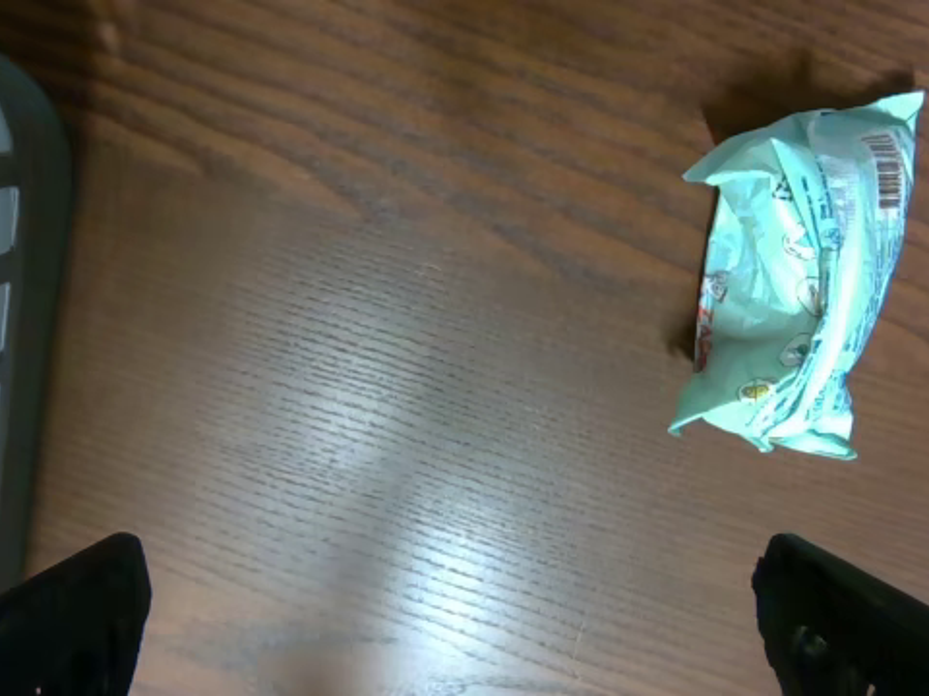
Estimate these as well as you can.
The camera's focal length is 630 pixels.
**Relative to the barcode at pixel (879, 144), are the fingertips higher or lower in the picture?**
lower

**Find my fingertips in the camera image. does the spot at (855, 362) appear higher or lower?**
higher

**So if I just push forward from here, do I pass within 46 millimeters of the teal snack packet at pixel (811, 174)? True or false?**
false

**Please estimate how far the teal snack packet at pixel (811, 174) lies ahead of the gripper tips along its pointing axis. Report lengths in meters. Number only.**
0.115

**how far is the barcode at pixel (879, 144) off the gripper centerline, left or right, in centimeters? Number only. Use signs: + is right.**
13.3

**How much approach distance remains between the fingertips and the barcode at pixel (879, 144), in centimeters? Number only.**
12.8

